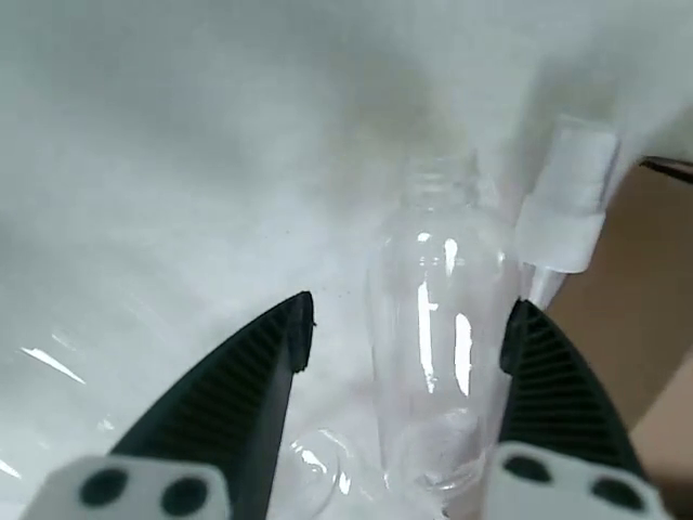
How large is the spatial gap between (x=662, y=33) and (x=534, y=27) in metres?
0.039

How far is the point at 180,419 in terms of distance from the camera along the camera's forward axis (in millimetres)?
89

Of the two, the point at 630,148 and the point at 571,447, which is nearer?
the point at 571,447

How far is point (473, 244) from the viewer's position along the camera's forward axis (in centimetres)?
16.6

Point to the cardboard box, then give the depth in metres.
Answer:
(650, 282), 0.149 metres

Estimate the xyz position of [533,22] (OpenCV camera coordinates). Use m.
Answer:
(0.049, -0.065, 0.135)

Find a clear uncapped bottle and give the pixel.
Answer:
(433,326)

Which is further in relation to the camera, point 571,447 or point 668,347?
point 668,347

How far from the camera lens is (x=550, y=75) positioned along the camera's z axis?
0.462 feet

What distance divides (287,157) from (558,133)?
0.082 metres

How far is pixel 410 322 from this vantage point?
0.175 meters

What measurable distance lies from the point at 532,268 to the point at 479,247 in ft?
0.073

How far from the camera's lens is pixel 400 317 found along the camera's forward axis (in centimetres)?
17.3

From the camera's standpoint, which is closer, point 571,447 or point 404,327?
point 571,447

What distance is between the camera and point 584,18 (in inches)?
5.34

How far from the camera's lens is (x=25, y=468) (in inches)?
6.75

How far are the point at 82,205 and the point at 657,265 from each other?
0.559 ft

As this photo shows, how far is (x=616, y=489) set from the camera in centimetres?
7.3

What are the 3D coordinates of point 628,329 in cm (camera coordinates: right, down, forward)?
(8.5, 2.2, 15.2)
